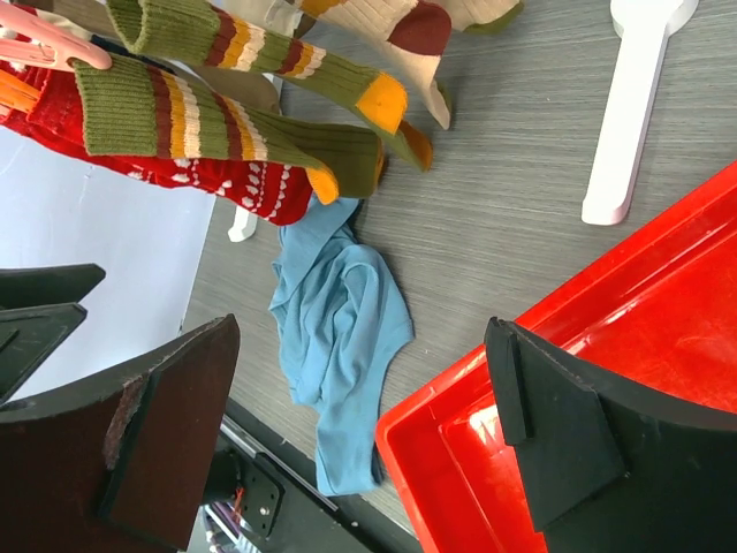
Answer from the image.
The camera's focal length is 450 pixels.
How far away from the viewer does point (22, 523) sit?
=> 6.3 cm or so.
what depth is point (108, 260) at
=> It's roughly 72.3 cm from the lens.
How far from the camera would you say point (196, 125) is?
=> Point (196, 125) sits about 30.7 cm away.
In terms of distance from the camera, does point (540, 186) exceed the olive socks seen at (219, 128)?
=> yep
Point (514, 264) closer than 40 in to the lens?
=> yep
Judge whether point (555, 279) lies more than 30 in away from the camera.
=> nope
